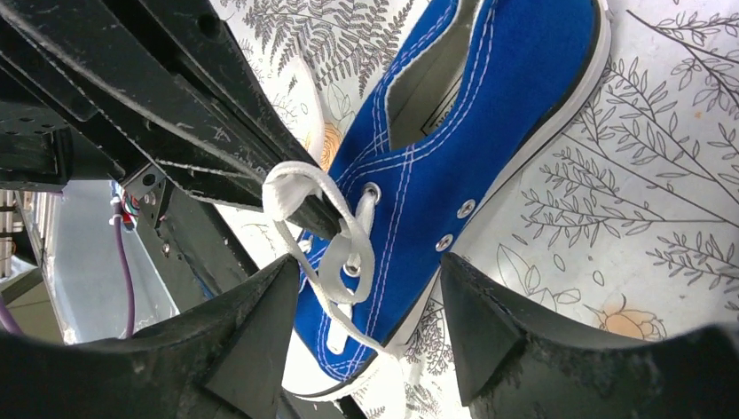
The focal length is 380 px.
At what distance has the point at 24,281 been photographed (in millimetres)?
2119

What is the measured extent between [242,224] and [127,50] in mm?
210

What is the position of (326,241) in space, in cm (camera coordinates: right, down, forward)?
(-1.9, 1.5, 17.4)

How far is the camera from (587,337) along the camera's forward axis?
2.66 inches

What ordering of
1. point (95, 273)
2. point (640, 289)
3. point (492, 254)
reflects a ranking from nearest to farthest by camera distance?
point (640, 289), point (492, 254), point (95, 273)

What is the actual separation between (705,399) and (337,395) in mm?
207

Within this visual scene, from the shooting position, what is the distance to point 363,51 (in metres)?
0.222

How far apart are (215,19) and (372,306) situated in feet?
0.411

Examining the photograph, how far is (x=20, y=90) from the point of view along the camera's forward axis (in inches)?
7.86

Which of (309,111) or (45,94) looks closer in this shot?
(45,94)

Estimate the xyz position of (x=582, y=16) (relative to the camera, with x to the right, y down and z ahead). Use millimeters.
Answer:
(67, -61, 119)

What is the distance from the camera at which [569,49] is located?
120 mm

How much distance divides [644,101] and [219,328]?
0.159m

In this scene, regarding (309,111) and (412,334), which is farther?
(309,111)

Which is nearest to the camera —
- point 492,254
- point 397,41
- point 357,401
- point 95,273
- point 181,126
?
point 181,126

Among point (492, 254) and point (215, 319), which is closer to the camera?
point (215, 319)

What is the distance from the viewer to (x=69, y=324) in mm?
711

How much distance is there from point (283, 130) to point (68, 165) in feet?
1.163

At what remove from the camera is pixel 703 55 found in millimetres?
129

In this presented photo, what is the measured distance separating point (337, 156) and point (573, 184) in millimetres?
101

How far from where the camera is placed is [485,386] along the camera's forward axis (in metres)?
0.089

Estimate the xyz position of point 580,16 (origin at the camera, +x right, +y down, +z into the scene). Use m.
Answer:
(0.066, -0.060, 0.119)

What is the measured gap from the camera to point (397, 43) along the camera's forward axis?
0.678ft
